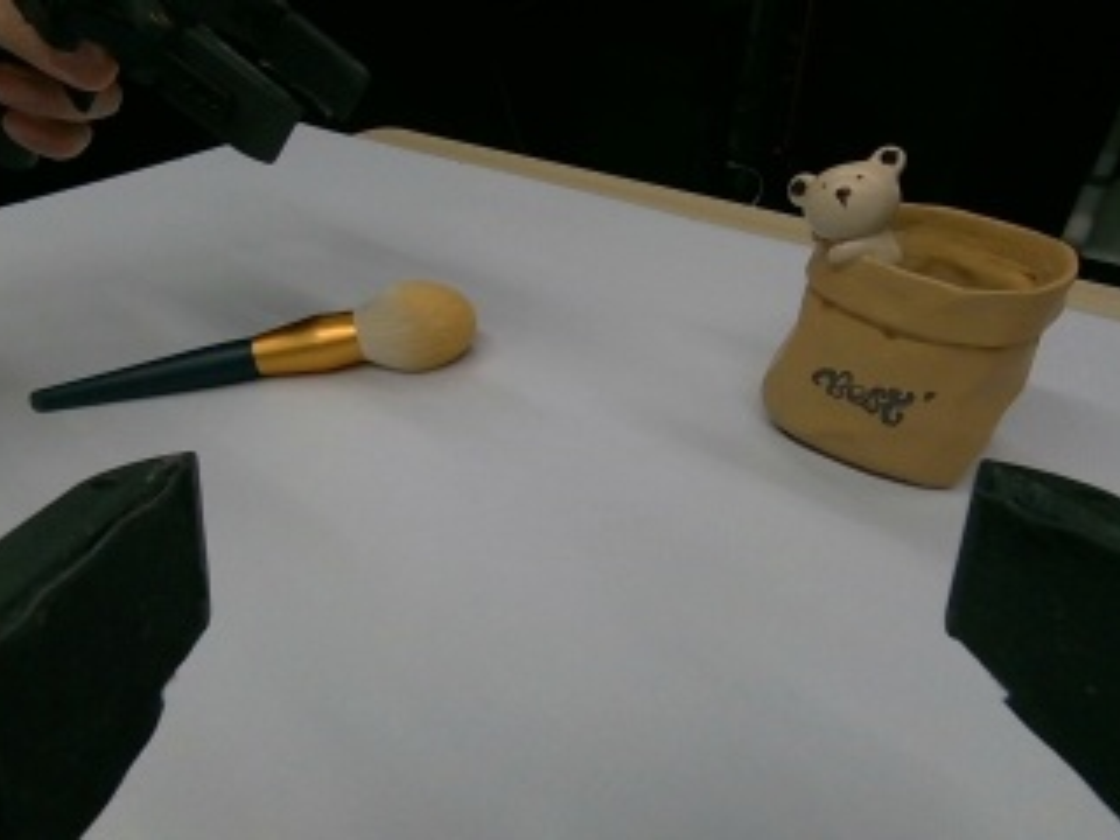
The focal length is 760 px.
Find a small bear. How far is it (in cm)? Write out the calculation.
Location: (848, 201)
Edge pixels: (846, 164), (852, 255)
Apparent size = sqrt((852 - 846)^2 + (255 - 164)^2) = 91 px
Physical size: about 2.8 cm
Depth = focal length * physical size / apparent size = 760 * 2.8 / 91 = 23.4 cm
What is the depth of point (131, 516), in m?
0.071
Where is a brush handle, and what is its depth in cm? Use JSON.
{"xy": [215, 365], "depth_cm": 32.7}
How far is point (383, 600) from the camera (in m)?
0.232
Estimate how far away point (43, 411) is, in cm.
32.3
